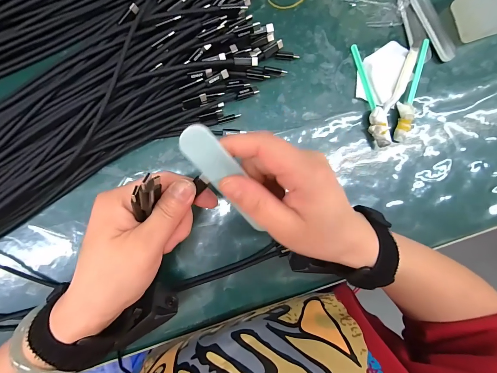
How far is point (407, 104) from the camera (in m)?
0.285
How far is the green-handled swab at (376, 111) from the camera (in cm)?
28.4
